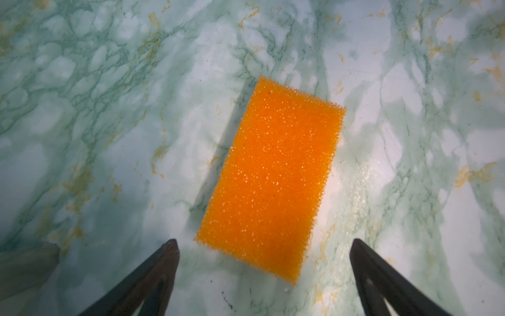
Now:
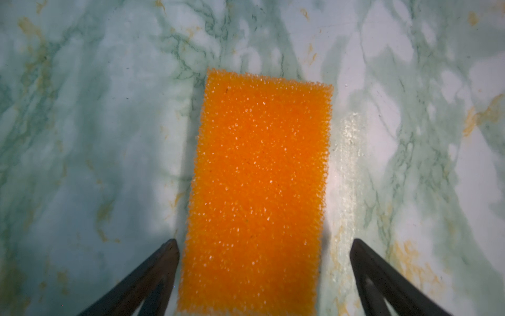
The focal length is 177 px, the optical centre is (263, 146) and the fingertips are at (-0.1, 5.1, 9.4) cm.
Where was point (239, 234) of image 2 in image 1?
[254, 195]
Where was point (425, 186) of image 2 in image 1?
[413, 216]
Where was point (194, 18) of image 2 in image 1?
[261, 41]
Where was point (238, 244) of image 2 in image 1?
[251, 203]
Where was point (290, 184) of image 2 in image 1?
[300, 170]
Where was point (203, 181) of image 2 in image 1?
[238, 149]
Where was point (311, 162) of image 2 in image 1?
[319, 158]
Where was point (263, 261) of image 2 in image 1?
[267, 222]
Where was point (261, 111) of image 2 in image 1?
[290, 113]
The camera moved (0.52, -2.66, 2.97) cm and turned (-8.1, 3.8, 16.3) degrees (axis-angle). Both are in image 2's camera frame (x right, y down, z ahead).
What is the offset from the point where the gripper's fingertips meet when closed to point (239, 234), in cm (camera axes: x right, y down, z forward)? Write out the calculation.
Same point in image 1: (254, 195)
Lens distortion: small
Without the rotation = (254, 195) rotated by (8.1, -3.8, -16.3) degrees = (253, 171)
Disparity in y = 171 - 234 = -63 px
Pixels from centre = 171 - 146 = 25 px
Depth = (focal length * move down - pixels from centre * move ahead) / disparity = (177 * (-2.66) - 25 * 2.97) / (-63) = (-470.82 - 74.25) / (-63) = -545.07 / (-63) = 8.7 cm
Right of the camera ~ -1.2 cm
Down from the camera ~ 4.0 cm
Offset = (right, down, depth) - fingertips = (-1.2, 4.0, 8.7) - (-0.1, 5.1, 9.4) = (-1.1, -1.1, -0.7) cm
If I closed now, would that point be between the fingertips? maybe
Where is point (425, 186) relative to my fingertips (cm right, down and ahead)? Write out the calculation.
Same point in image 1: (413, 216)
Lens distortion: small
Without the rotation = (413, 216) rotated by (8.1, -3.8, -16.3) degrees = (399, 147)
Disparity in y = 147 - 186 = -39 px
Pixels from centre = 147 - 146 = 1 px
Depth = (focal length * move down - pixels from centre * move ahead) / disparity = (177 * (-2.66) - 1 * 2.97) / (-39) = (-470.82 - 2.97) / (-39) = -473.79 / (-39) = 12.1 cm
Right of the camera ~ 11.0 cm
Down from the camera ~ 2.6 cm
Offset = (right, down, depth) - fingertips = (11.0, 2.6, 12.1) - (-0.1, 5.1, 9.4) = (11.1, -2.5, 2.7) cm
If I closed now, would that point be between the fingertips? no
